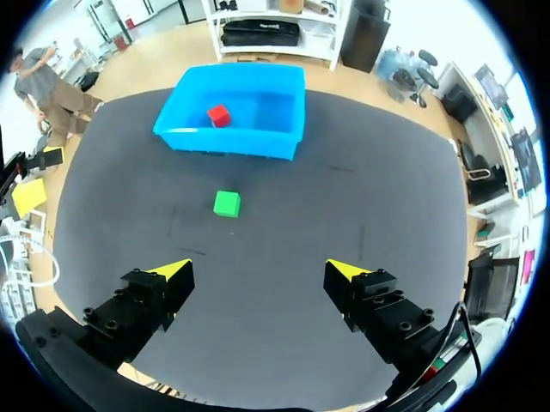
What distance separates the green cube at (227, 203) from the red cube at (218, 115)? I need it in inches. 6.1 inches
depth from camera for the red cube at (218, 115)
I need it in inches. 10.9 inches
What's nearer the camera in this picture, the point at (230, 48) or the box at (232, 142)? the box at (232, 142)
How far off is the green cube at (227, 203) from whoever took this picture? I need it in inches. 9.5 inches
